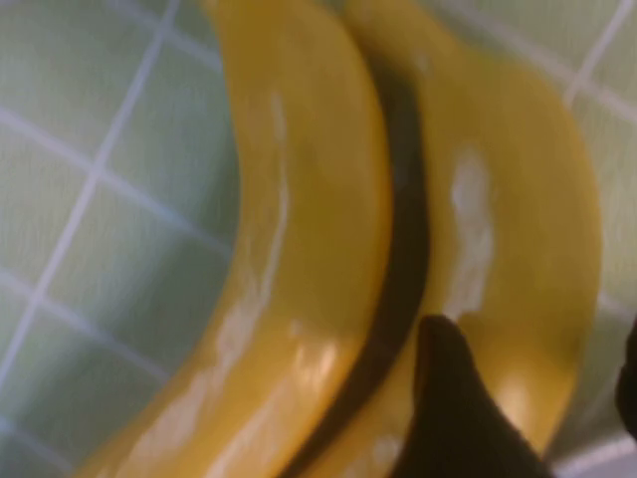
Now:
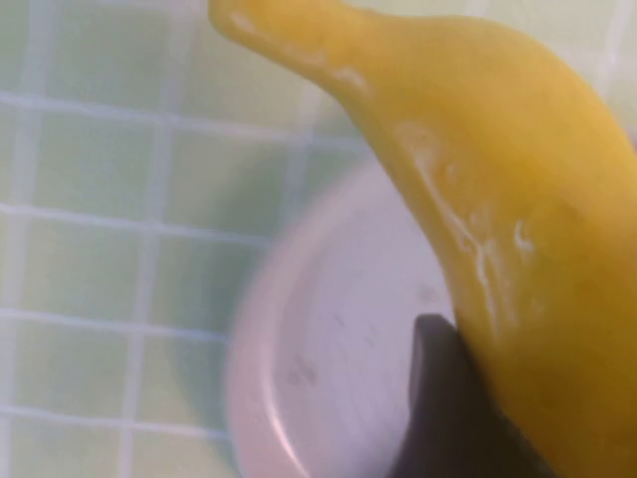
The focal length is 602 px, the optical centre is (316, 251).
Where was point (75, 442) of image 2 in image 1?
out of view
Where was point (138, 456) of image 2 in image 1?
out of view
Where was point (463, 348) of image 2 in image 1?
on the gripper
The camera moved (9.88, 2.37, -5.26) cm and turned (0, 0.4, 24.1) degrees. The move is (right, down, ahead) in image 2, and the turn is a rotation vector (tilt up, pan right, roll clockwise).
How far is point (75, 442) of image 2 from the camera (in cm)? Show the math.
In image 1: out of view, so can't triangulate
Depth by eye ≈ 24.5 cm
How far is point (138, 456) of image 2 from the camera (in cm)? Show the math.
In image 1: out of view, so can't triangulate
Depth by eye ≈ 24.6 cm
